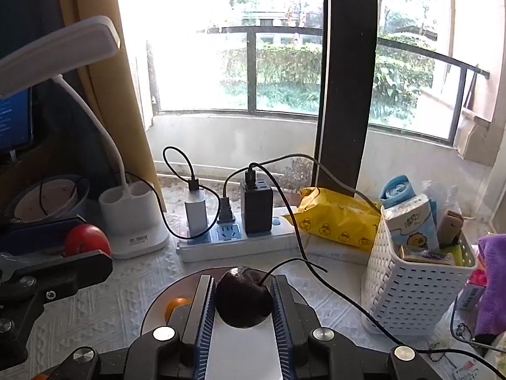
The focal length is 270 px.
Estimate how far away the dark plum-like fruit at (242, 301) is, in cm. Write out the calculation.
Actual size ≈ 2.7 cm
Edge pixels: (229, 269), (253, 326)
Apparent size = sqrt((253 - 229)^2 + (326 - 269)^2) = 62 px
Distance from the camera = focal length * actual size / apparent size = 270 * 2.7 / 62 = 11.8 cm
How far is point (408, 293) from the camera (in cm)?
21.4
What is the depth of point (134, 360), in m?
0.064
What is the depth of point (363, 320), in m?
0.269
